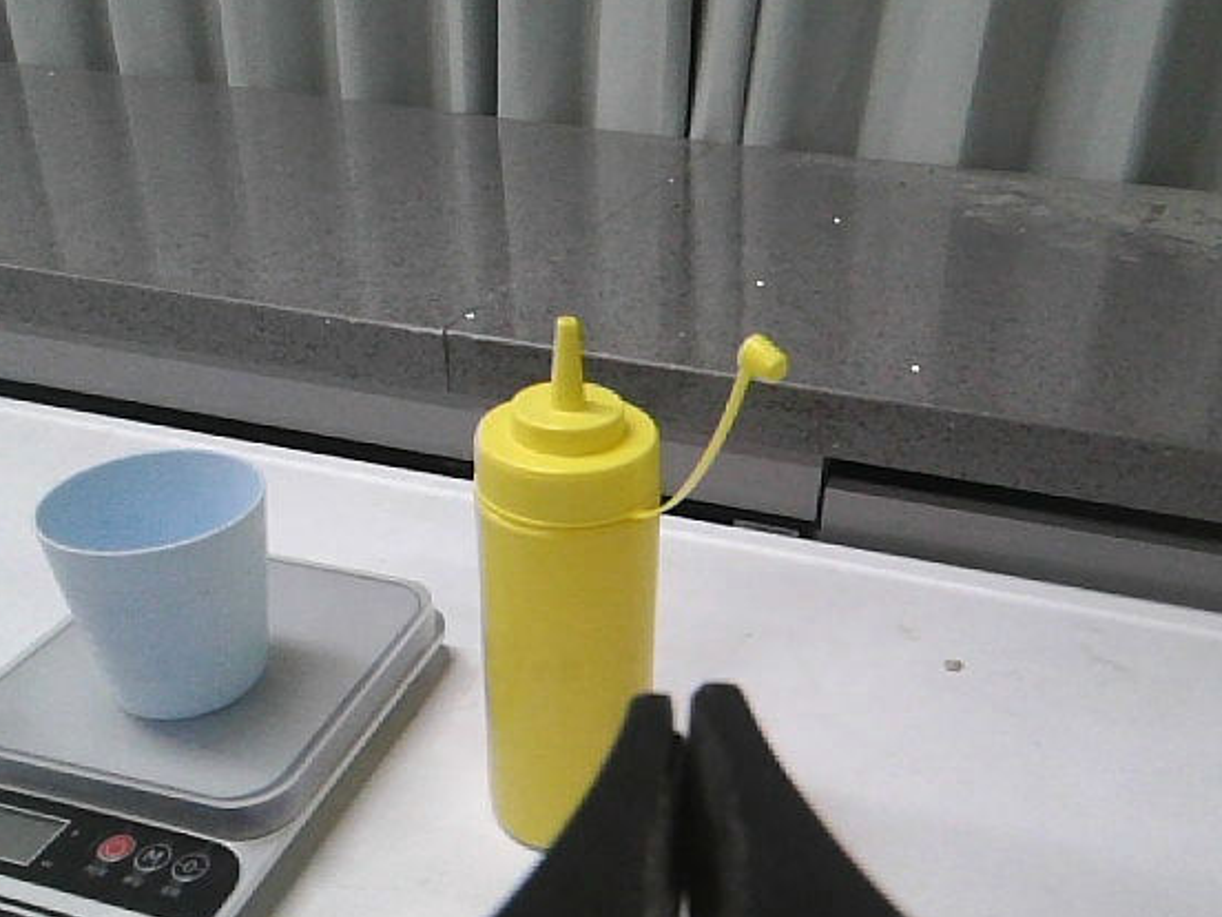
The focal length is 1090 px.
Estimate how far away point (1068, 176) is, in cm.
110.9
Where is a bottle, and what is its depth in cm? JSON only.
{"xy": [565, 455], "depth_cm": 34.3}
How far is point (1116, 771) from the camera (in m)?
0.47
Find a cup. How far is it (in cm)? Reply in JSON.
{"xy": [127, 521], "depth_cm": 41.5}
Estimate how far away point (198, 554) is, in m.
0.38
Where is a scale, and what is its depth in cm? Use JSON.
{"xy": [131, 831], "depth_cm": 38.4}
